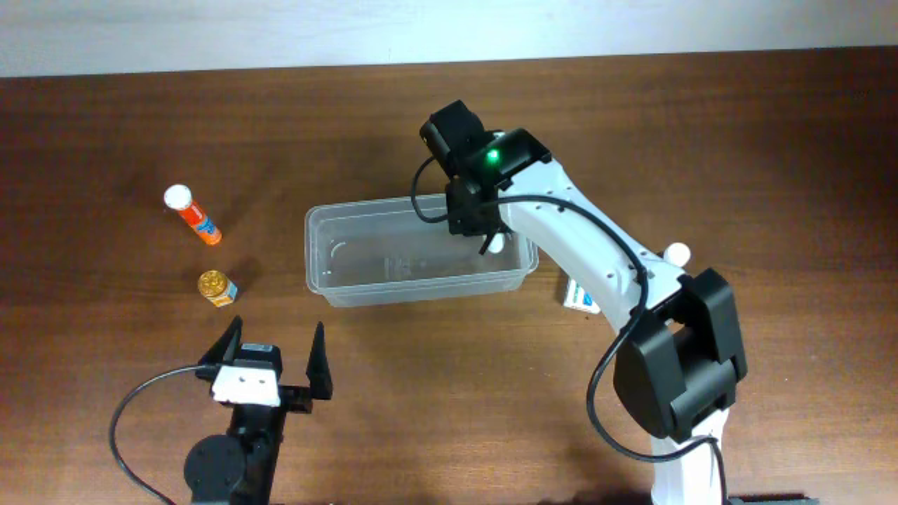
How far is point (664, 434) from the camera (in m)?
0.515
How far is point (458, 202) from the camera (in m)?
0.782
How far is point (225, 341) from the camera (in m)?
0.729
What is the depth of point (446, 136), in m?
0.668
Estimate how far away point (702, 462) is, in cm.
58.2
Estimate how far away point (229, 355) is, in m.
0.756
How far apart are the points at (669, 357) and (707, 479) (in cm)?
20.6
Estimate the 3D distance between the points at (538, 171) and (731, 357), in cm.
22.5
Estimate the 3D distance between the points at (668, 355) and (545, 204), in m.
0.166
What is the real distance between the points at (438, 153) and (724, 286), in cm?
33.0
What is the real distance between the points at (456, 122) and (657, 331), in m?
0.310
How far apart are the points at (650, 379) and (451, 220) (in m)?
0.361
